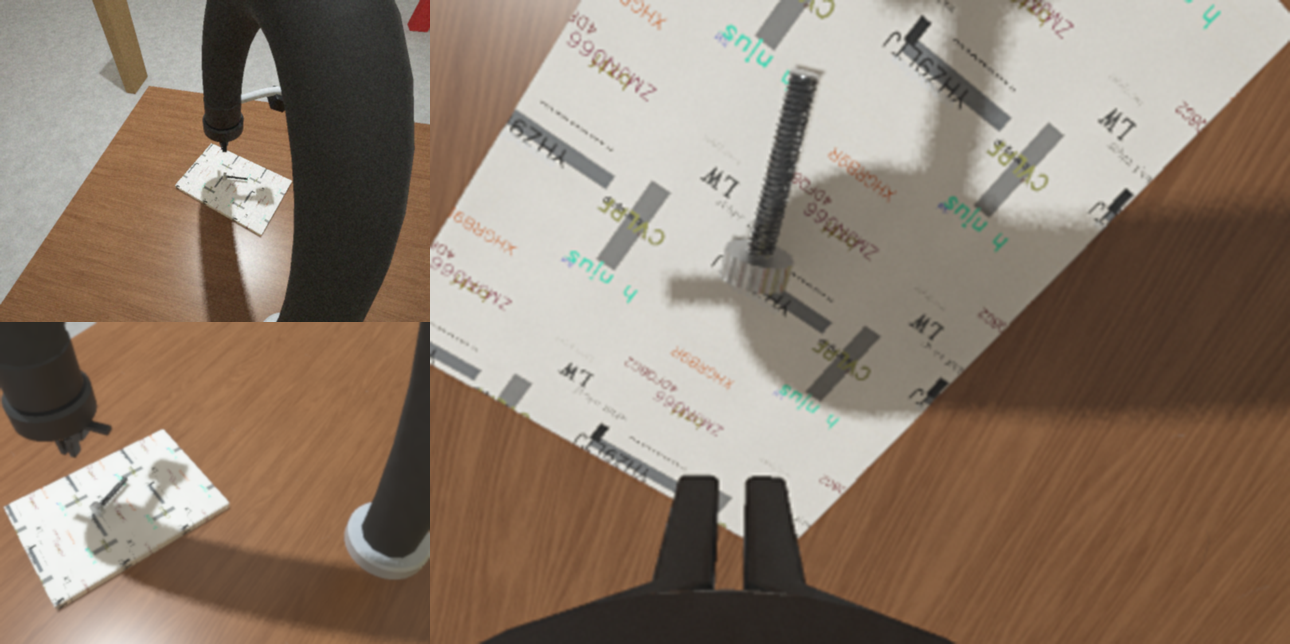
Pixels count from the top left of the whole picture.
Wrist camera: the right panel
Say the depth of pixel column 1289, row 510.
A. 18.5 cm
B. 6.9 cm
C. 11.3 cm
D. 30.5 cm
D.
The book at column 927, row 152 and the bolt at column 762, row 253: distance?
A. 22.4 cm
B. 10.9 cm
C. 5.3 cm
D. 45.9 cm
C.
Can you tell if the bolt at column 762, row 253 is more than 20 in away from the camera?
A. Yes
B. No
B.
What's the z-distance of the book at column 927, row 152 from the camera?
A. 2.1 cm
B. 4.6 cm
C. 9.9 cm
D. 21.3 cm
D.
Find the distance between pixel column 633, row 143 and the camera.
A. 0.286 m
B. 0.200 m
B.
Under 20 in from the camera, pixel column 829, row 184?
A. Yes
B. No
A.
